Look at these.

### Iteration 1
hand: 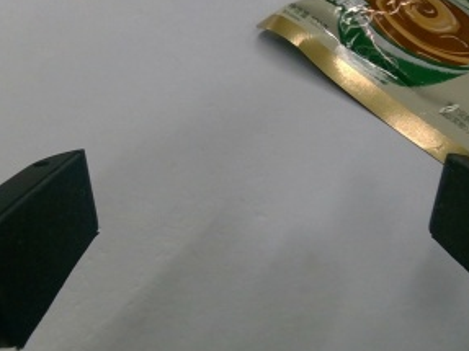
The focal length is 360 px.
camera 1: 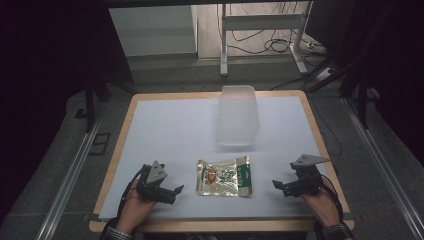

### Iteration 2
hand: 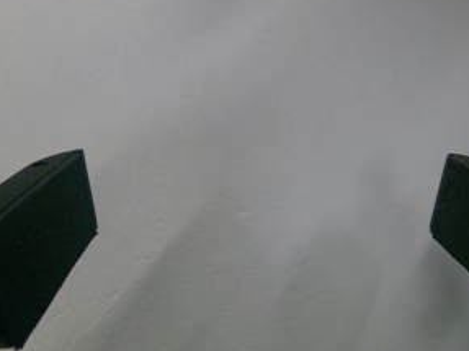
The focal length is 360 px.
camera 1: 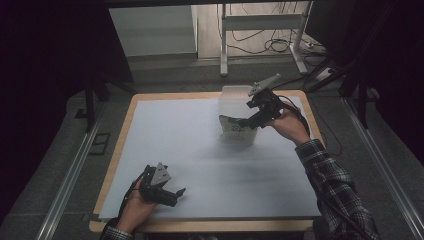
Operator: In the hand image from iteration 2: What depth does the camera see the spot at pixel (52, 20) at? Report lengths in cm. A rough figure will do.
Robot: It's about 20 cm away.
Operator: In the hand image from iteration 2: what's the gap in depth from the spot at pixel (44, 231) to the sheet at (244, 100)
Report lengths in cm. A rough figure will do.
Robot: 8 cm farther.
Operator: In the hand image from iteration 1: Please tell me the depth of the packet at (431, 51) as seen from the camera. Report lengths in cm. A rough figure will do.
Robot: Approximately 15 cm.
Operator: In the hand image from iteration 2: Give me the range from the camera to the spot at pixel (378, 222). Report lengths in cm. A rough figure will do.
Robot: It's roughly 12 cm from the lens.
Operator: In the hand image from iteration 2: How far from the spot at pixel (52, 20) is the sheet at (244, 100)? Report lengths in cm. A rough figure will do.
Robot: Best guess: 13 cm.
